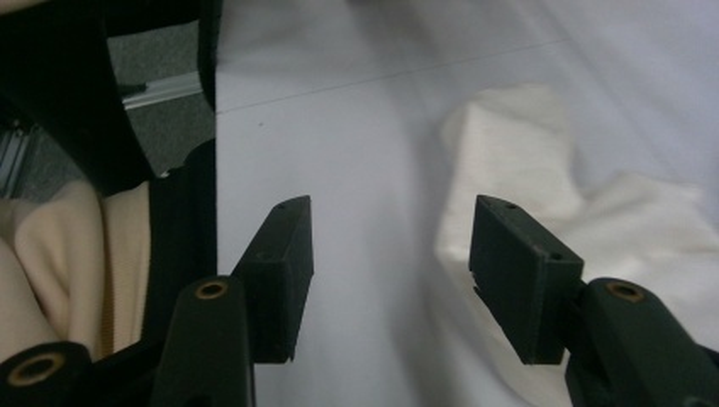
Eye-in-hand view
Find the distance between pixel (606, 87) and the camera.
186 mm
In this picture, how far from the camera is pixel (353, 150)?
181 mm
Which is farther out, pixel (139, 129) or pixel (662, 22)?
Pixel (139, 129)
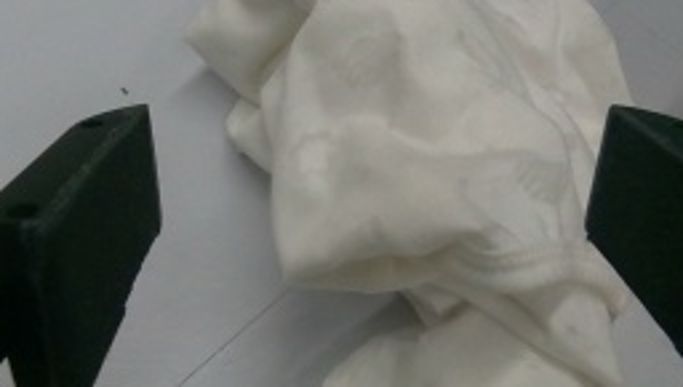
Find the distance between pixel (468, 156) and the camera.
162 mm
In this picture, how far from the camera is pixel (188, 334)?
193 mm
Which is farther out, pixel (484, 73) or pixel (585, 9)?
Pixel (585, 9)
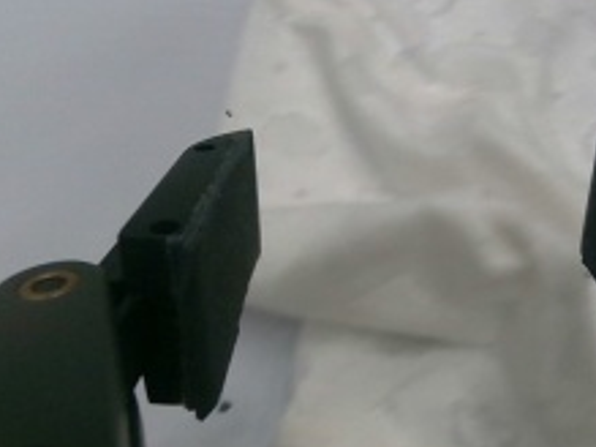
Find the distance between pixel (200, 273) and the camera.
83 mm
In this picture, how far from the camera is pixel (300, 39)?
194 mm
Which is farther out, pixel (564, 404) or pixel (559, 132)?
Pixel (559, 132)
